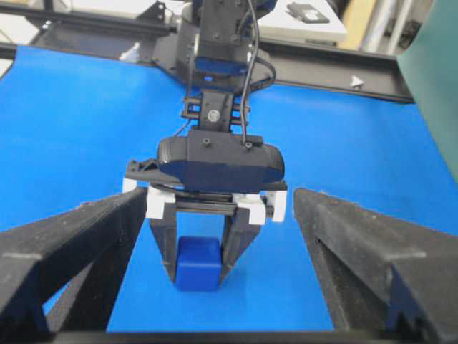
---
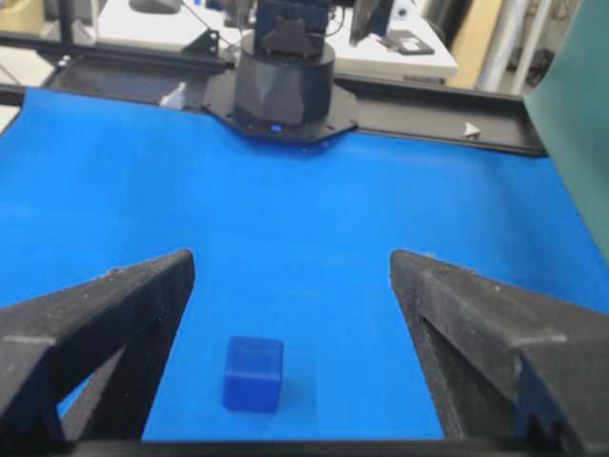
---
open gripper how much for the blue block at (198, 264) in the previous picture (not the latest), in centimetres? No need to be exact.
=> Roughly 4 cm.
